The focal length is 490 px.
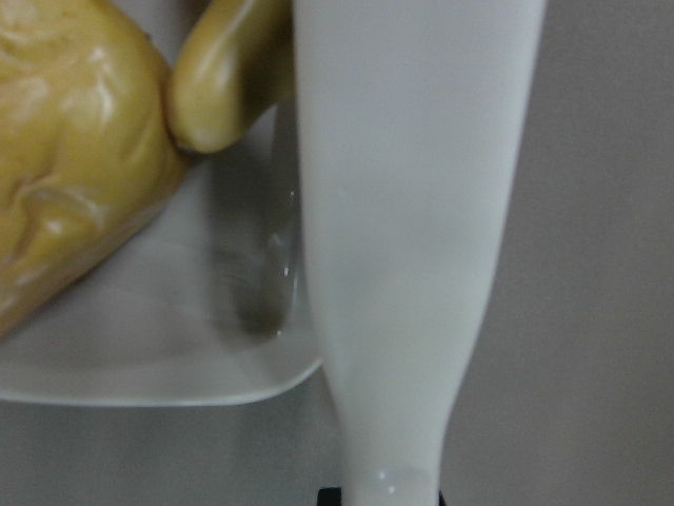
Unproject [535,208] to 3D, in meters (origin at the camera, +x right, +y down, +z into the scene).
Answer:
(0.066, -0.014, 0.162)

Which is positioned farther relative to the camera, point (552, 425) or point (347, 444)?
point (552, 425)

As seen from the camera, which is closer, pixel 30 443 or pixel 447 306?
pixel 447 306

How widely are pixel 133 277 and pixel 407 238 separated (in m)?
0.11

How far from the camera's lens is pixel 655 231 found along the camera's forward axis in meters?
0.17

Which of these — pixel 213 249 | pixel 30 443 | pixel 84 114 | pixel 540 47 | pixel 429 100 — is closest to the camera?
pixel 429 100

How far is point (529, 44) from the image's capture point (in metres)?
0.09

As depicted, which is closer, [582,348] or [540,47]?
[540,47]

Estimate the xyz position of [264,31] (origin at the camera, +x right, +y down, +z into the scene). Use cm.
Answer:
(-1.5, -4.6, 10.2)

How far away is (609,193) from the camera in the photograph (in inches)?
6.32

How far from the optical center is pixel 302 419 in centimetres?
19.0

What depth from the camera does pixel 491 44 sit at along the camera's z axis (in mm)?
82

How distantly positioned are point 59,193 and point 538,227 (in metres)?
0.14

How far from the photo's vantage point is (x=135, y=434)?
19.1cm

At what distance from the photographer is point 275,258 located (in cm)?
16.5

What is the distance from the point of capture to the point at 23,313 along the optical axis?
12.8 centimetres

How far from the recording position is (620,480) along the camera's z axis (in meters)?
0.21

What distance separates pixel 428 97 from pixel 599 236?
11.3cm

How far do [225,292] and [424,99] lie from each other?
0.11 m

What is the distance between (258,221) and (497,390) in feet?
0.37

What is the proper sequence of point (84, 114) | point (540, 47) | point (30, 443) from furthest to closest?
point (30, 443)
point (540, 47)
point (84, 114)

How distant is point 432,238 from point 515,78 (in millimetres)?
32

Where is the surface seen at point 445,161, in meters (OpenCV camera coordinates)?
(0.019, -0.016, 0.088)
